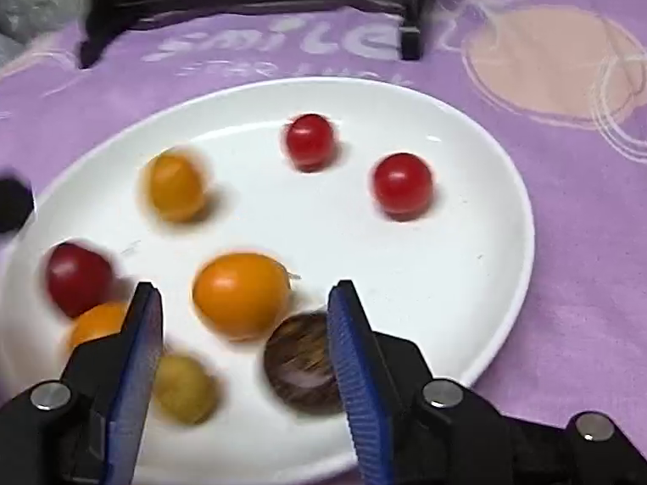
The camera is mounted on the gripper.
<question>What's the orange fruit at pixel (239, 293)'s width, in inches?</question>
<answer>Approximately 1.5 in.</answer>
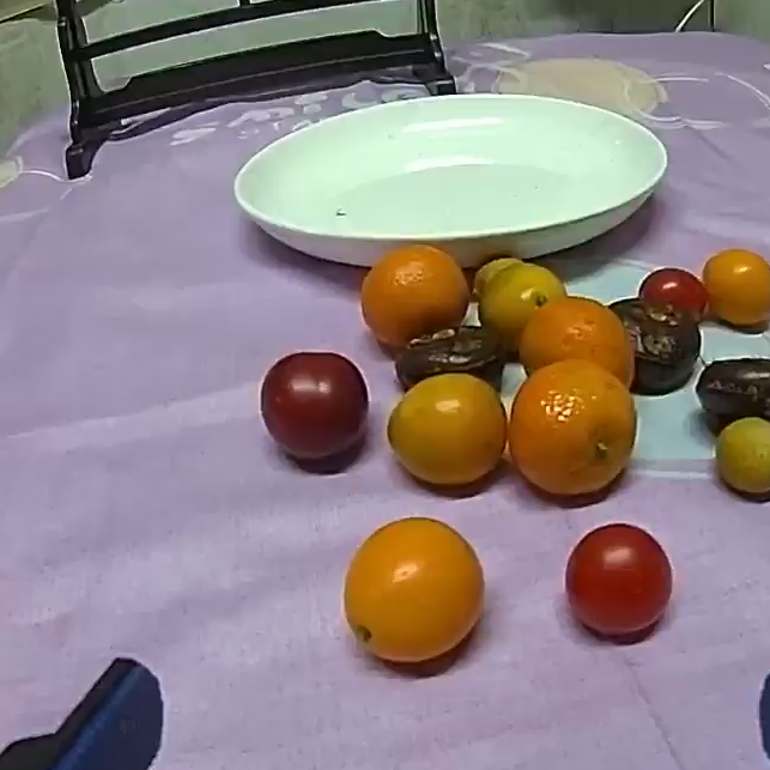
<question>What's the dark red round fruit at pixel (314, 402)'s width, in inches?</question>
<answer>Approximately 1.4 in.</answer>
